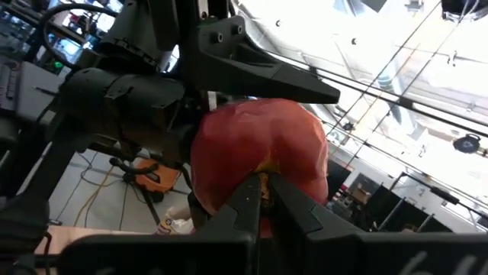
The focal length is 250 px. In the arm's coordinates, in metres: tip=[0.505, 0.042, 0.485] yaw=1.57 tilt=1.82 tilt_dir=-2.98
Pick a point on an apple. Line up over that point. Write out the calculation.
Apple: pixel (259, 145)
Where the gripper would land: (266, 181)
Error right in the image ~ -0.011 m
Error up in the image ~ -0.001 m
Image right, in the arm's axes = (cos(yaw), sin(yaw)) = (cos(1.57), sin(1.57)) = (0.001, 1.000)
Image up, in the arm's axes = (-sin(yaw), cos(yaw)) = (-1.000, 0.001)
Move = error right * image right + error up * image up = -0.011 * (0.001, 1.000) + (-0.001) * (-1.000, 0.001) = (0.001, -0.011) m
Goal = tip + move = (0.505, 0.042) + (0.001, -0.011) = (0.506, 0.031) m
Length of the move = sqrt(0.001**2 + (-0.011)**2) = 0.011 m
Lined up before moving (within 0.02 m)? 0.011 < 0.02, so yes
